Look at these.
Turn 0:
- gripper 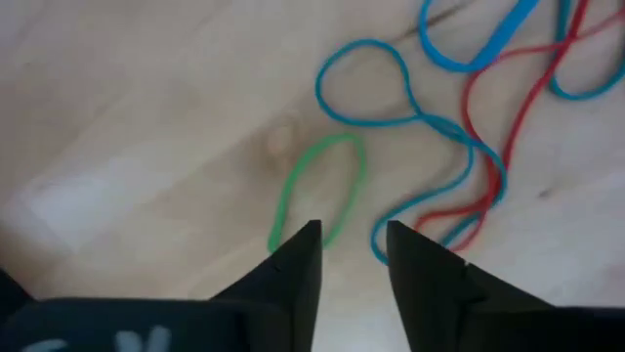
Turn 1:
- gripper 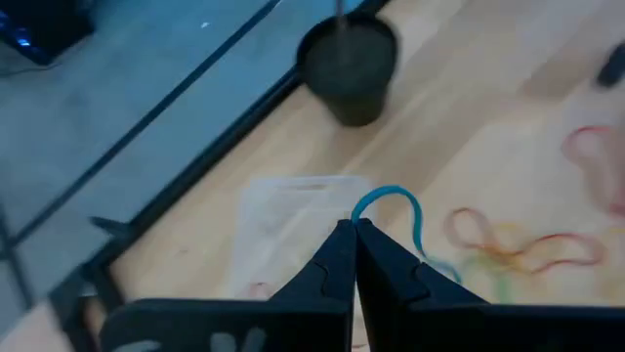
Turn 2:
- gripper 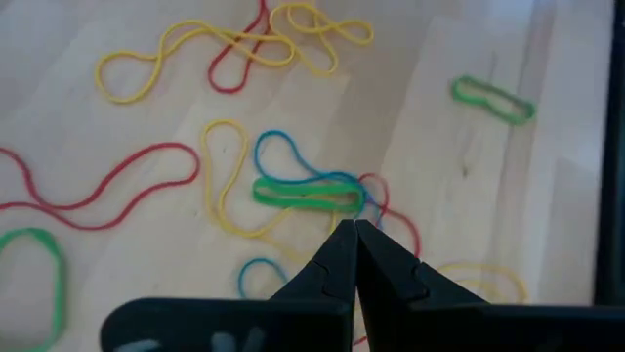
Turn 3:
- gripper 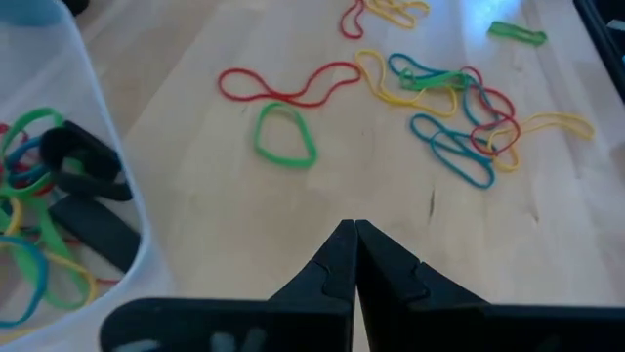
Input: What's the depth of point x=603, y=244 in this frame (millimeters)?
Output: Approximately 247 mm
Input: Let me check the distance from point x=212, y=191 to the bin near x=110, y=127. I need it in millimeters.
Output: Approximately 97 mm
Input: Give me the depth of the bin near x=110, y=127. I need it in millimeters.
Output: Approximately 236 mm
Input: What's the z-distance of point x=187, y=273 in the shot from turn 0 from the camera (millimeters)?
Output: Approximately 182 mm
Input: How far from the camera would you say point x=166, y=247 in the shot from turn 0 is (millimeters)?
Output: Approximately 177 mm
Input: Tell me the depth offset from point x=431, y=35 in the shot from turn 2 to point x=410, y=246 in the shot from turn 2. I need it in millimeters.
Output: Approximately -59 mm
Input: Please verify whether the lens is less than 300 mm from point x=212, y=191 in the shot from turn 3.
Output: Yes
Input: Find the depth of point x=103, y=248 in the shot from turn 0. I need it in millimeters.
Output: Approximately 184 mm
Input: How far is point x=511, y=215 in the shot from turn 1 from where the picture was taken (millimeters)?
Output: Approximately 340 mm
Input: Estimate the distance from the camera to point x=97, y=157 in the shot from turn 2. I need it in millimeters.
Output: Approximately 198 mm
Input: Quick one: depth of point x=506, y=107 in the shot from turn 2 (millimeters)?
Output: Approximately 272 mm
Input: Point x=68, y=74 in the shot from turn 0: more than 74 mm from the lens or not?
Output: Yes
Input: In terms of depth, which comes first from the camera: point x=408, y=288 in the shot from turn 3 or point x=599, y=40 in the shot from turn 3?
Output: Point x=408, y=288 in the shot from turn 3
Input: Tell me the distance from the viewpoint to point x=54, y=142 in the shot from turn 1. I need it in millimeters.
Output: Approximately 1873 mm
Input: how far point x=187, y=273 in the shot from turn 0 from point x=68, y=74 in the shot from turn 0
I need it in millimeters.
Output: Approximately 117 mm
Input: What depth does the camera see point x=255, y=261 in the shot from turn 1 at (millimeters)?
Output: Approximately 389 mm
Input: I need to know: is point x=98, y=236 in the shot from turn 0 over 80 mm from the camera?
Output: Yes
